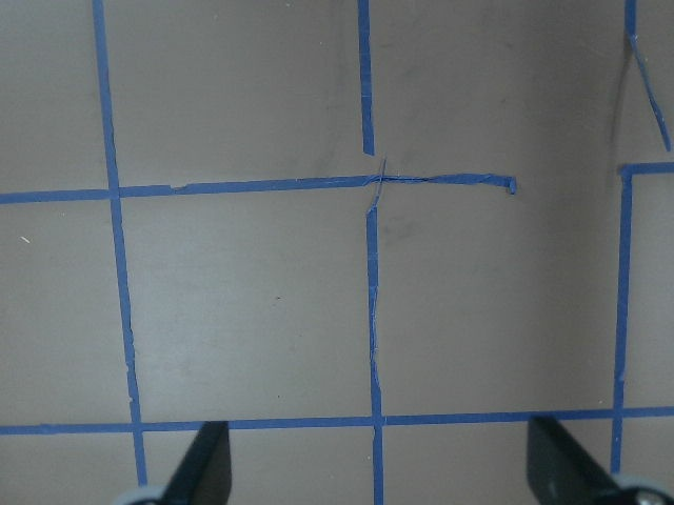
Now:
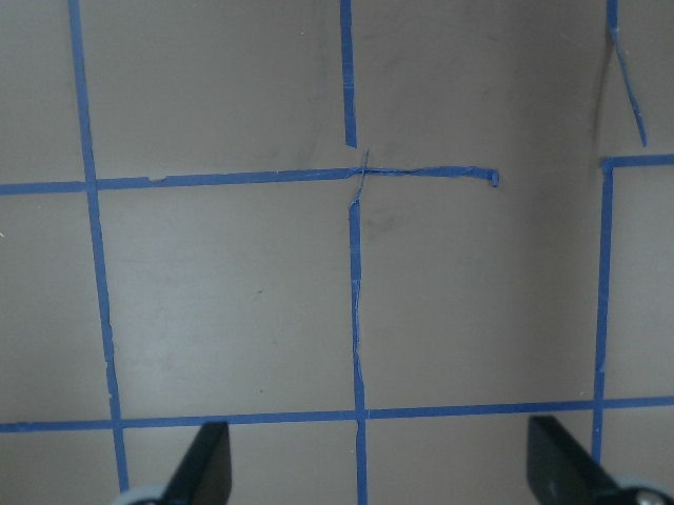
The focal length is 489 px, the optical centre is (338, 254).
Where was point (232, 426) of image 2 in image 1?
[246, 430]
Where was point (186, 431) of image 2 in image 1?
hidden
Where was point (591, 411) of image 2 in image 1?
[610, 420]
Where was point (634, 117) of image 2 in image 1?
[653, 124]
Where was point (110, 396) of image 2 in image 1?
[130, 399]
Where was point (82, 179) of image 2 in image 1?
[106, 187]
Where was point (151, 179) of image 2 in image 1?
[172, 187]
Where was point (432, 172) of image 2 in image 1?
[449, 179]
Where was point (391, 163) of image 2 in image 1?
[408, 171]
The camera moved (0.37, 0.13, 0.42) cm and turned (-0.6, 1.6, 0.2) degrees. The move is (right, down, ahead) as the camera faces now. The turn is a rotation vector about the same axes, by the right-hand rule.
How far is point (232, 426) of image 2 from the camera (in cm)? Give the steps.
Same point in image 1: (246, 430)
Lens distortion: small
Corrected for the turn = (246, 430) rotated by (0.6, -1.6, -0.2) degrees = (233, 426)
Disparity in x = 233 - 232 = 1 px, too small to triangulate
Estimated depth ~ 49.4 cm
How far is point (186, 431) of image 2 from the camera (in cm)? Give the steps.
Same point in image 1: hidden, so can't triangulate
Estimated depth ~ 49.5 cm
